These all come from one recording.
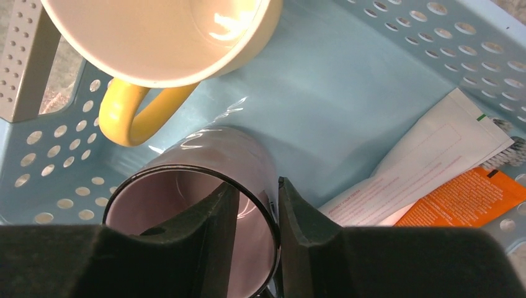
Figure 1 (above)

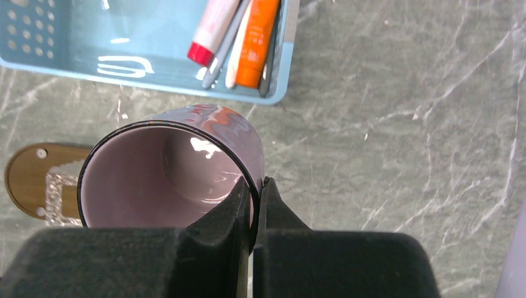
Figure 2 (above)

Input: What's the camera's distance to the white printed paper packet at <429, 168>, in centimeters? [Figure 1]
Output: 17.8 centimetres
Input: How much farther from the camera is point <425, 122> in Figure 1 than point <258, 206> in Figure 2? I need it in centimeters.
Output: 8.7 centimetres
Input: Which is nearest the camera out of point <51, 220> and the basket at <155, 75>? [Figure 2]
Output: point <51, 220>
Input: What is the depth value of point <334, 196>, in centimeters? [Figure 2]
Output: 38.7 centimetres
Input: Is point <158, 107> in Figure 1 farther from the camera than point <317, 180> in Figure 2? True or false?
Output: false
